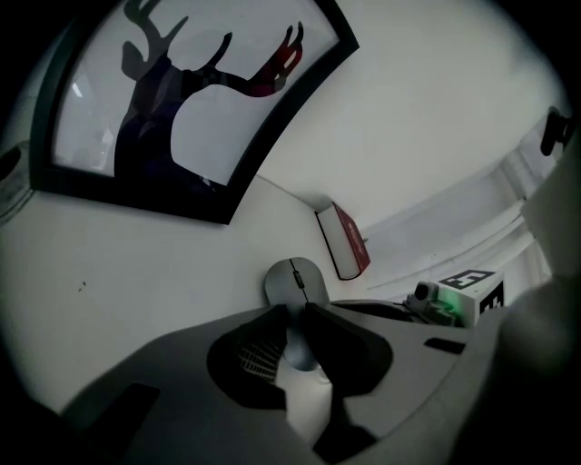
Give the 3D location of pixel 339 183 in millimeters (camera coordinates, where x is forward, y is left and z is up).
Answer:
(265, -98, 105)

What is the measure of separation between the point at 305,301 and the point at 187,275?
9.2cm

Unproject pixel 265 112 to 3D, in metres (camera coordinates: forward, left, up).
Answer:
(0.072, 0.017, 0.080)

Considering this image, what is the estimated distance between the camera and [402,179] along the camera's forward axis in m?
0.304

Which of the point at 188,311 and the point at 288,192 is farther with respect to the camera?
the point at 288,192

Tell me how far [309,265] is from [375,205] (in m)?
0.434

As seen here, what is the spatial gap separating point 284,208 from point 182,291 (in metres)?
0.172

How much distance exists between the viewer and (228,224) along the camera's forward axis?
0.112 meters

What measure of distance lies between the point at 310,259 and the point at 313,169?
0.146m

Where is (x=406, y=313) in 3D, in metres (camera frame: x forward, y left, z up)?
(0.106, -0.120, -0.084)

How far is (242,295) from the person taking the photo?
0.101 meters

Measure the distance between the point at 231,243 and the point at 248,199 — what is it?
0.063 m

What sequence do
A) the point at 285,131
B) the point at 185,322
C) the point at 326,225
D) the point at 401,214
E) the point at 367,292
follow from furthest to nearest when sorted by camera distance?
1. the point at 401,214
2. the point at 367,292
3. the point at 326,225
4. the point at 285,131
5. the point at 185,322

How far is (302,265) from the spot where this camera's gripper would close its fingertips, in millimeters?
28

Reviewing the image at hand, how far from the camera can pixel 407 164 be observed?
247 mm

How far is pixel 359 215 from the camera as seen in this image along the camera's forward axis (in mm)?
489

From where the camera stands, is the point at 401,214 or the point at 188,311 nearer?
the point at 188,311

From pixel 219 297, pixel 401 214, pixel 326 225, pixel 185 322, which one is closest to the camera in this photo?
pixel 185 322

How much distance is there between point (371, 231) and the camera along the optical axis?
0.817m

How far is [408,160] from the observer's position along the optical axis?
0.231 m

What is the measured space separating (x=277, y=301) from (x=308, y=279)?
0.111ft

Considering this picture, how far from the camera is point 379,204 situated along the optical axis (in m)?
0.435

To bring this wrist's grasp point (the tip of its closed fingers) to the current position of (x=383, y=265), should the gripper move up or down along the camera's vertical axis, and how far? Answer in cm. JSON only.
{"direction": "down", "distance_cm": 16.6}

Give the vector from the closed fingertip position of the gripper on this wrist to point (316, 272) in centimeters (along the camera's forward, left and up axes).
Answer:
(1.4, -1.5, 1.8)

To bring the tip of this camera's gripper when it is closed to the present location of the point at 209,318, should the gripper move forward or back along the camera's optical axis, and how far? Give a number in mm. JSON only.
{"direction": "back", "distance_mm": 37}

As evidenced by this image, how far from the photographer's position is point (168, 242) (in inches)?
2.82

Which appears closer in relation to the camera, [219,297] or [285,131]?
[219,297]
